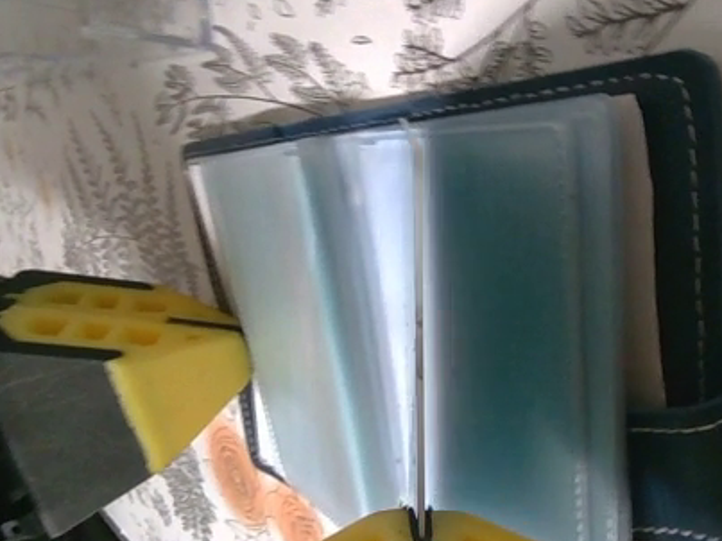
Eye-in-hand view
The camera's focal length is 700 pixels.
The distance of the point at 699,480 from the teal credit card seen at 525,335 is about 34mm.
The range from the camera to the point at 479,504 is 130mm.
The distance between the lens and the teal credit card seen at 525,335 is 113mm.
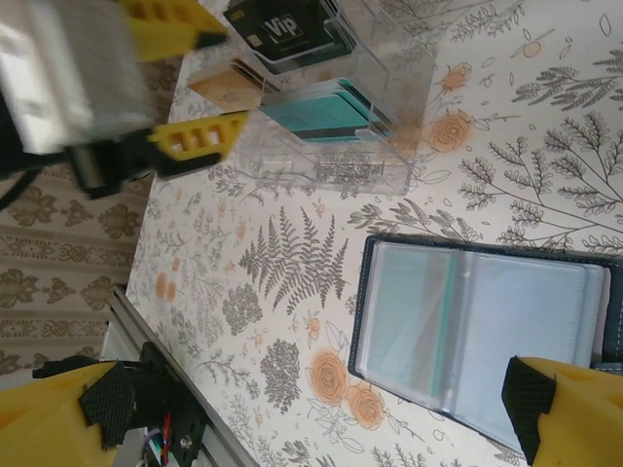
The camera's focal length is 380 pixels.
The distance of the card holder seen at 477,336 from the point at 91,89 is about 213mm.
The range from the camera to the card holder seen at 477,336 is 210mm.
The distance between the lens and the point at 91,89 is 124mm.
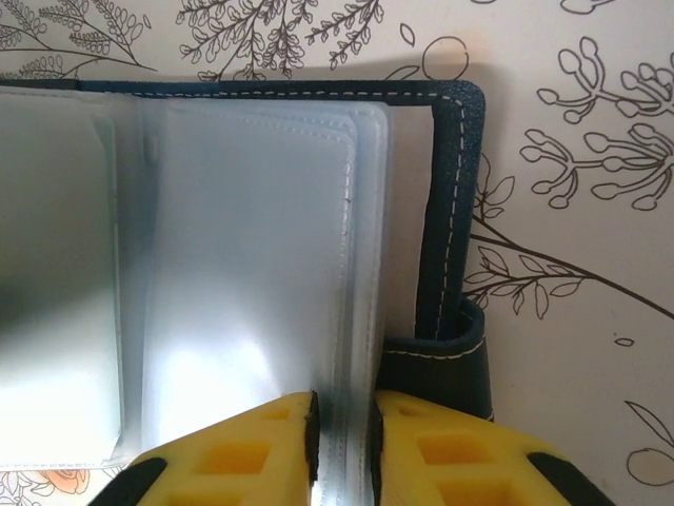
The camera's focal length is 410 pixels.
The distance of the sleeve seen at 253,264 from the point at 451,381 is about 48mm.
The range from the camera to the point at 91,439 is 114mm.
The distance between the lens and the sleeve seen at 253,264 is 91mm.
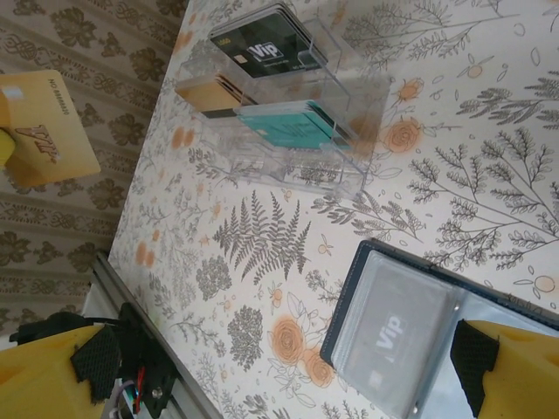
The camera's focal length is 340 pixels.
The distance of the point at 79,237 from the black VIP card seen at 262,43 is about 627mm.
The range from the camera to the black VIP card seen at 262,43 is 251mm.
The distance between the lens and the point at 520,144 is 210mm.
